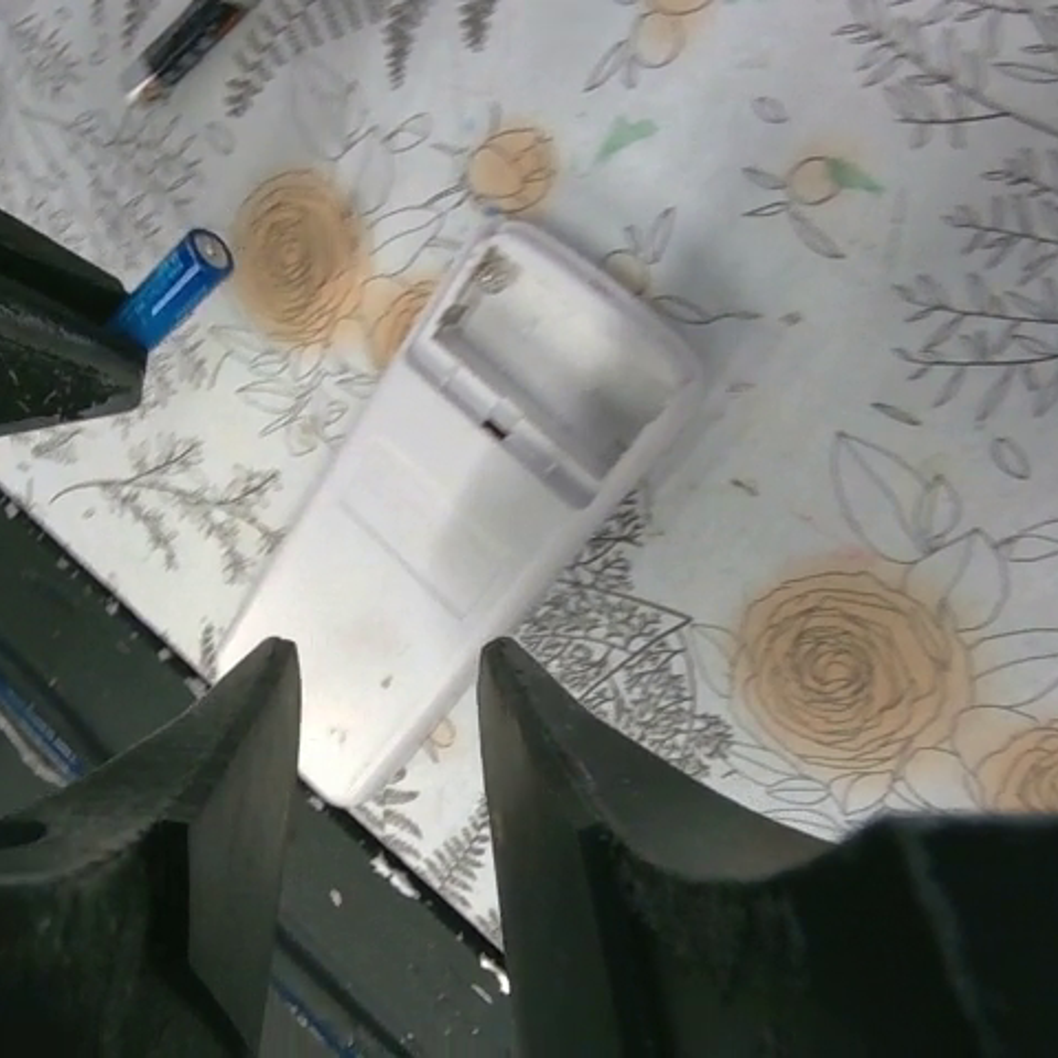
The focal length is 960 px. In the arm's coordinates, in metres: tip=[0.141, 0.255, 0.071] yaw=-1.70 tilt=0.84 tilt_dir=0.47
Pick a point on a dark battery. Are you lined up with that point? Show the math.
Dark battery: at (159, 56)
Going straight down, the gripper lands at: (521, 587)
Error right in the picture ~ -0.098 m
Error up in the picture ~ 0.114 m
Picture right, in the arm's axes = (cos(yaw), sin(yaw)) = (cos(-1.70), sin(-1.70)) = (-0.129, -0.992)
Picture up, in the arm's axes = (-sin(yaw), cos(yaw)) = (0.992, -0.129)
Move = error right * picture right + error up * picture up = -0.098 * (-0.129, -0.992) + 0.114 * (0.992, -0.129) = (0.126, 0.083) m
Target = tip + move = (0.141, 0.255) + (0.126, 0.083) = (0.267, 0.338) m
Length of the move = sqrt(0.126**2 + 0.083**2) = 0.151 m
Lined up (within 0.02 m)? 0.151 >= 0.02, so no
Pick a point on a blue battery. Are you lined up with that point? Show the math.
Blue battery: at (199, 263)
Going straight down, the gripper lands at: (521, 587)
Error right in the picture ~ -0.042 m
Error up in the picture ~ 0.062 m
Picture right, in the arm's axes = (cos(yaw), sin(yaw)) = (cos(-1.70), sin(-1.70)) = (-0.129, -0.992)
Picture up, in the arm's axes = (-sin(yaw), cos(yaw)) = (0.992, -0.129)
Move = error right * picture right + error up * picture up = -0.042 * (-0.129, -0.992) + 0.062 * (0.992, -0.129) = (0.067, 0.034) m
Target = tip + move = (0.141, 0.255) + (0.067, 0.034) = (0.208, 0.289) m
Length of the move = sqrt(0.067**2 + 0.034**2) = 0.075 m
Lined up (within 0.02 m)? 0.075 >= 0.02, so no
